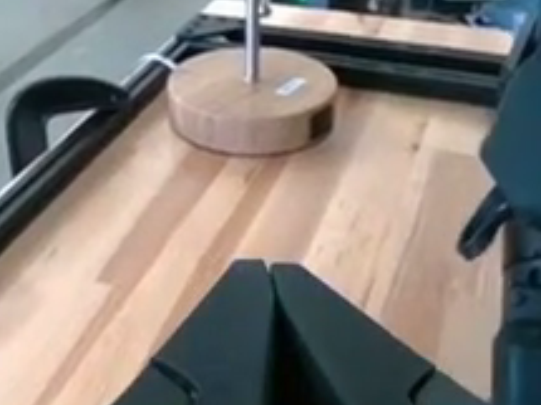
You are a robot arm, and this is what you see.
### Give me the depth of point (x=280, y=252).
1. 53.7 centimetres
2. 81.6 centimetres
1

### I'd like the distance from the camera to point (x=486, y=56).
1. 110.9 centimetres
2. 76.6 centimetres
2

### depth check: point (x=157, y=232) vs point (x=418, y=142), which is farther
1. point (x=157, y=232)
2. point (x=418, y=142)
2

### What's the depth to point (x=144, y=298)?
1. 32.8 centimetres
2. 74.2 centimetres
3. 49.3 centimetres
3

### What's nearer the camera in this picture, point (x=164, y=403) or point (x=335, y=162)?
1. point (x=335, y=162)
2. point (x=164, y=403)
2

